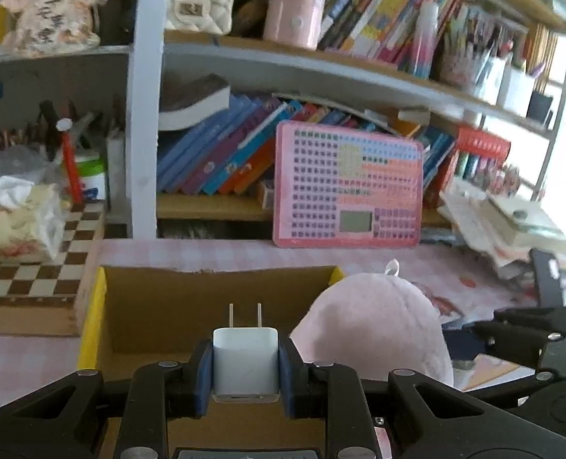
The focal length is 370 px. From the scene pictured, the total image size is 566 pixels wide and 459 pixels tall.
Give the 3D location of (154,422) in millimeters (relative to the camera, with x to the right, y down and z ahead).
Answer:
(-26, 39, 66)

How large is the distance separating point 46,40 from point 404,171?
0.662 m

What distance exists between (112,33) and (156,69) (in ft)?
0.383

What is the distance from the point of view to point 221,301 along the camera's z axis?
0.359 meters

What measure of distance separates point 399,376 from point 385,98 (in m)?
0.868

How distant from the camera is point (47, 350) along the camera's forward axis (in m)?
0.338

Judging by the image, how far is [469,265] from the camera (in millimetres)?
715

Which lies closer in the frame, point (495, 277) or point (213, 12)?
point (213, 12)

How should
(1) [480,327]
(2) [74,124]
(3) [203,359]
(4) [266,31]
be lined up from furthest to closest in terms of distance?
(2) [74,124] → (4) [266,31] → (1) [480,327] → (3) [203,359]

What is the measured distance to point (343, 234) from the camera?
66.9 centimetres

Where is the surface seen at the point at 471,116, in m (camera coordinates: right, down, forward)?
(0.583, -0.354, 1.001)

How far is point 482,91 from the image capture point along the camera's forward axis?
0.632 m

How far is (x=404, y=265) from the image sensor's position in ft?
2.167

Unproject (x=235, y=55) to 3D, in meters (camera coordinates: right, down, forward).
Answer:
(-0.079, -0.315, 0.613)

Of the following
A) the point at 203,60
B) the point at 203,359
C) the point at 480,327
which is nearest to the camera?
the point at 203,359

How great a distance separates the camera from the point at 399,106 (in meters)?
0.855

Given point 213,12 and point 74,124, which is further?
point 74,124

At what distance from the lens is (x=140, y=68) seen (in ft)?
1.502

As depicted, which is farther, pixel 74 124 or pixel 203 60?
pixel 203 60

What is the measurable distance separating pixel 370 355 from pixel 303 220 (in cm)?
48.7

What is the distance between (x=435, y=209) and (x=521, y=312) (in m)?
0.682

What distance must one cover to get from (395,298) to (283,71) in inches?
28.19

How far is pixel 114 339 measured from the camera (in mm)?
348
